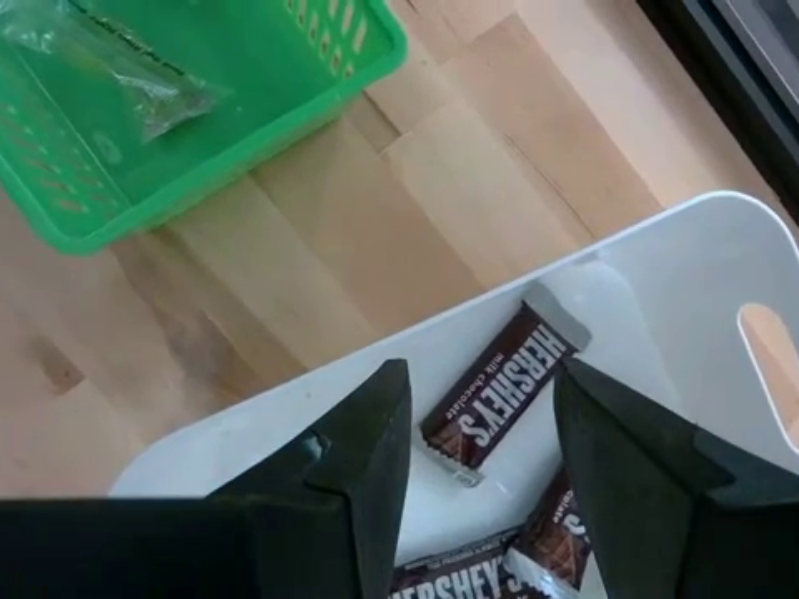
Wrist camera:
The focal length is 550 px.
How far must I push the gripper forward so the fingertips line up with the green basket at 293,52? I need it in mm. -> I'd say 128mm.
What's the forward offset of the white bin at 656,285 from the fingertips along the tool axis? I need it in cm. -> Close to 10.6cm.
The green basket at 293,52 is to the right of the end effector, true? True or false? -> False.
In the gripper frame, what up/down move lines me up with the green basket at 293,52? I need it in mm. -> It's 70mm up in the gripper's frame.
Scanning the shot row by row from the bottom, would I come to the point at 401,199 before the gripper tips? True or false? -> False.
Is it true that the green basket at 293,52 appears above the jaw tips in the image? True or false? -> True.
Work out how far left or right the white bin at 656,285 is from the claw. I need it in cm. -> Should be 7.2cm right.
